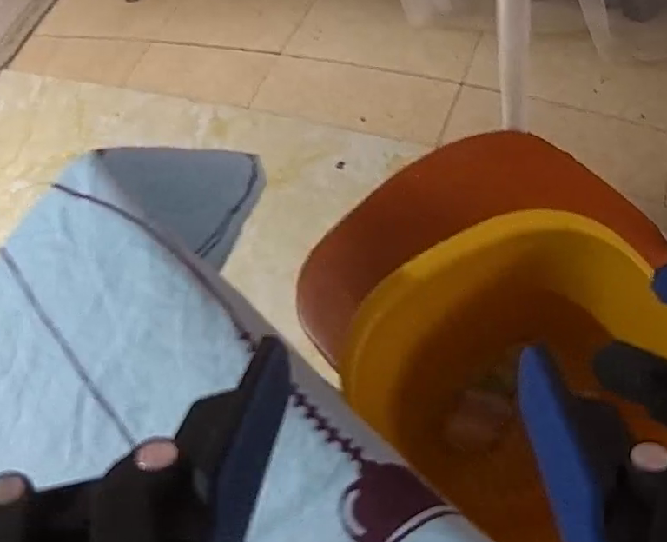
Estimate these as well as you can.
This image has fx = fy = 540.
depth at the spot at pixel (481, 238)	33.7 cm
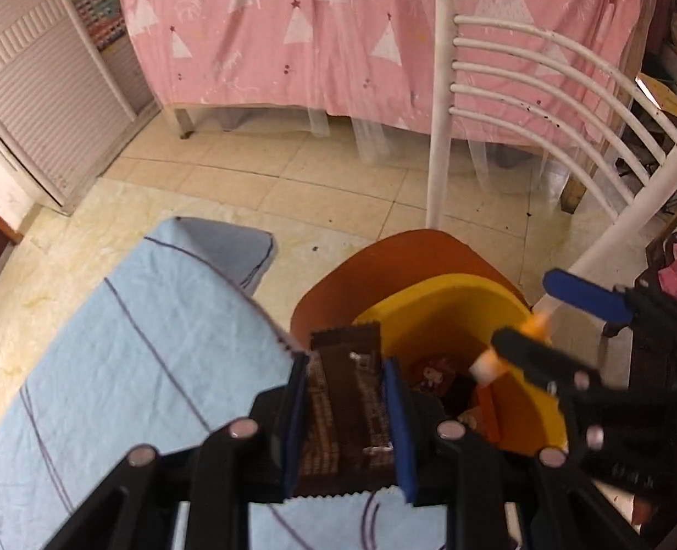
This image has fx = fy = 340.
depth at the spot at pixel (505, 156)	108.2 cm
